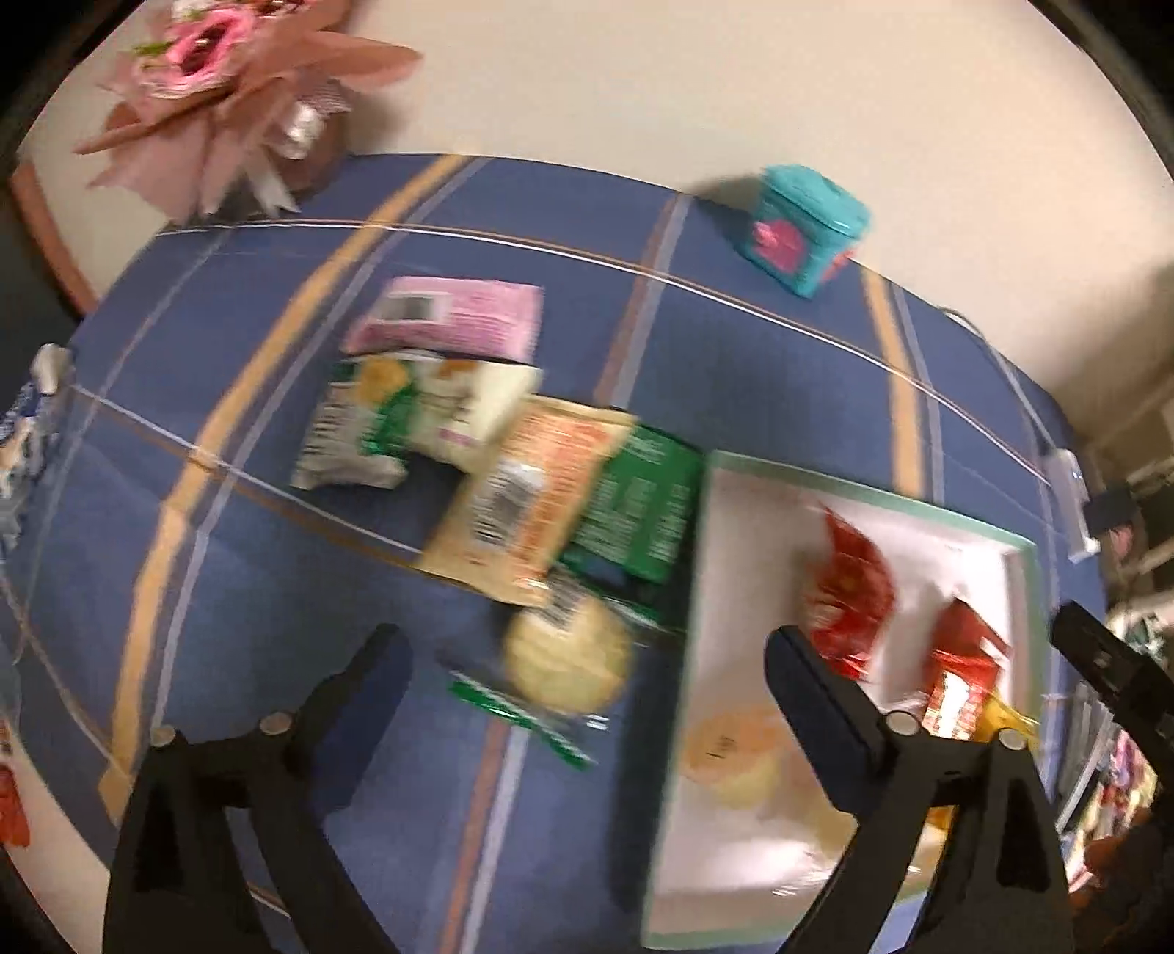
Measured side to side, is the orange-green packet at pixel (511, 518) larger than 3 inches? no
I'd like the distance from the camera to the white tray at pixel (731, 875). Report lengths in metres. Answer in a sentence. From the viewpoint of this photo, the white tray at pixel (731, 875) is 0.155 metres away.
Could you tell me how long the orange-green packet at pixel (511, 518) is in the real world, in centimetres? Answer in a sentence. In real life, the orange-green packet at pixel (511, 518) is about 9.2 centimetres long.
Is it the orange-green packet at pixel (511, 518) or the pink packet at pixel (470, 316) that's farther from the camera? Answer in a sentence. Of the orange-green packet at pixel (511, 518) and the pink packet at pixel (470, 316), the one farther from the camera is the pink packet.
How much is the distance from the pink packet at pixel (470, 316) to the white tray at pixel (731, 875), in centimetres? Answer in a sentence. The 3D distance between the pink packet at pixel (470, 316) and the white tray at pixel (731, 875) comes to 31.4 centimetres.
